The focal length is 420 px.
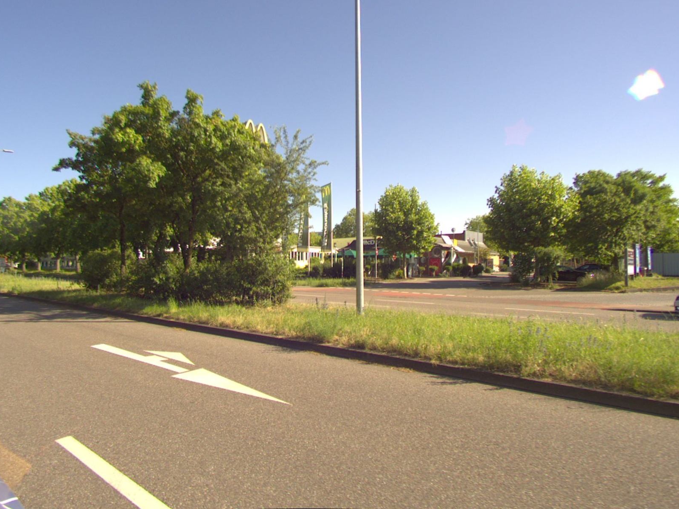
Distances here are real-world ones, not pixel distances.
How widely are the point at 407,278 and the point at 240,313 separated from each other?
95.4 feet

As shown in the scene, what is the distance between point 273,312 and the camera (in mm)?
9300

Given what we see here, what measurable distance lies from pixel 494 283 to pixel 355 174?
24.7 metres

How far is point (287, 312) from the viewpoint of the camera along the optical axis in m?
9.49

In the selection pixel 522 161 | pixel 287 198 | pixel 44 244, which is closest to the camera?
pixel 287 198

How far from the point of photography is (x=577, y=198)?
1185 inches

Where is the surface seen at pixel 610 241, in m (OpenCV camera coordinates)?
(17.21, -0.82, 28.24)

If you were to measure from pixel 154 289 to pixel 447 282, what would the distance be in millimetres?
24834

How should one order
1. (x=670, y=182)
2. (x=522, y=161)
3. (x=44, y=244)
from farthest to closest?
(x=44, y=244) > (x=670, y=182) > (x=522, y=161)

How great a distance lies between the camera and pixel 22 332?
8.44 m

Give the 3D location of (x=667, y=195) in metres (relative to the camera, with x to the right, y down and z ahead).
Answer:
(33.91, -5.96, 46.39)

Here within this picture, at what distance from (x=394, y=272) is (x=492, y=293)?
43.3 feet

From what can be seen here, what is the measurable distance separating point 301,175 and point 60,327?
6.55 metres

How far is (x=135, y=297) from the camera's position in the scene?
13899 millimetres

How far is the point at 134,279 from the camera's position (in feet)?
46.7

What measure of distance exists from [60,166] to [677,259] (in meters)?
46.2

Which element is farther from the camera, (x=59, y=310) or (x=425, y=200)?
(x=425, y=200)

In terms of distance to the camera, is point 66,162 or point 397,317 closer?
point 397,317

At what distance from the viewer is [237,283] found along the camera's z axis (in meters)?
11.1

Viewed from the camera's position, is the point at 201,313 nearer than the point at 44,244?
Yes

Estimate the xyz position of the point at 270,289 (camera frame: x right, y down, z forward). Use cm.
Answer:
(-182, 88, 1106)

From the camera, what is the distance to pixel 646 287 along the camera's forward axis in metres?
25.4

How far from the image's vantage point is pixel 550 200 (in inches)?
1117
